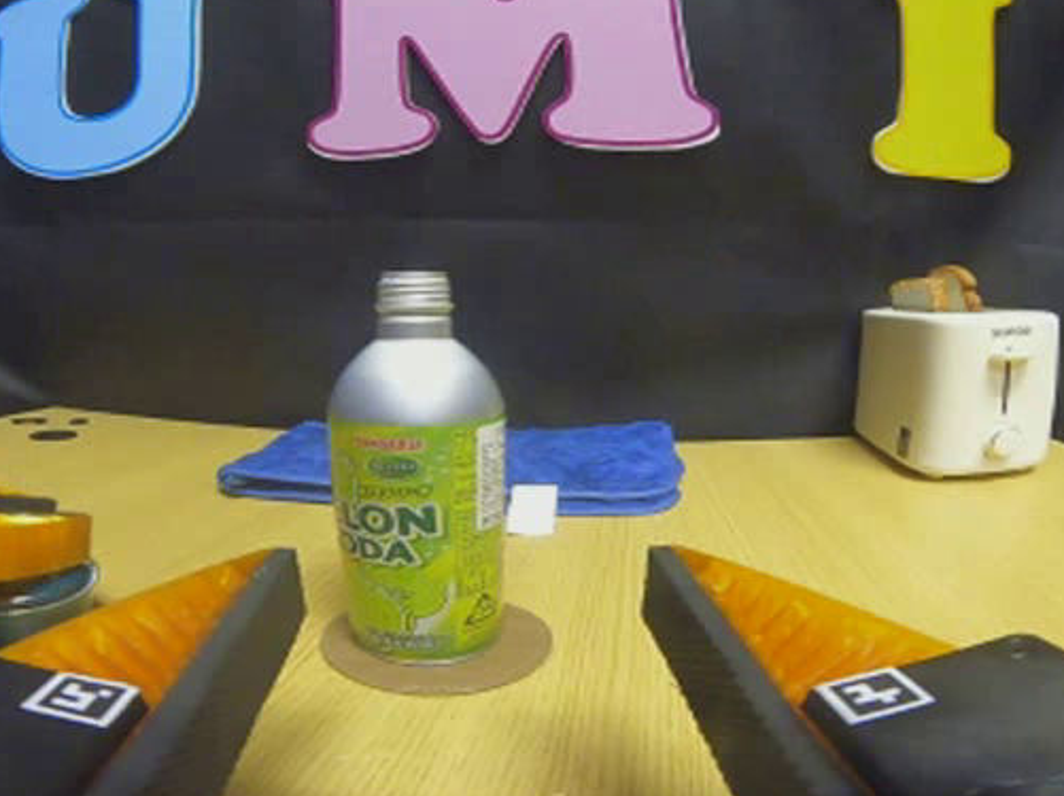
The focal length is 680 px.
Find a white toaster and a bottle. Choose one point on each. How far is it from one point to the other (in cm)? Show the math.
White toaster: at (956, 387), depth ≈ 38.7 cm
Bottle: at (417, 465), depth ≈ 21.9 cm
Gap across the image ≈ 36.0 cm
Depth gap = 38.7 - 21.9 = 16.8 cm
Total distance = √(gap across the image² + depth gap²) = √(36.0² + 16.8²) = 39.7 cm
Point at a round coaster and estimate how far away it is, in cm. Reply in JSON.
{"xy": [442, 676], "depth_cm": 23.2}
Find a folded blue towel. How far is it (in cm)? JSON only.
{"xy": [574, 461], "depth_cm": 48.4}
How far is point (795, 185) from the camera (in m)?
0.52
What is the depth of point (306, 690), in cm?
22.0
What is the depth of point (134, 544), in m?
0.36
